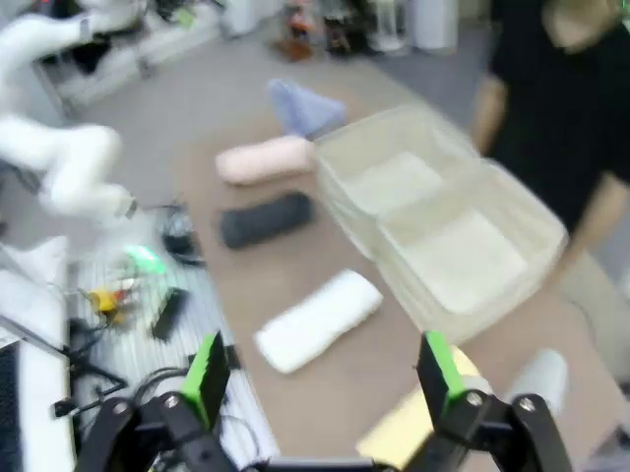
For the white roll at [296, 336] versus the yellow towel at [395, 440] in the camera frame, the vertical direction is up.
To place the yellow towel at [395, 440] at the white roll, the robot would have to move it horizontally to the left in the image.
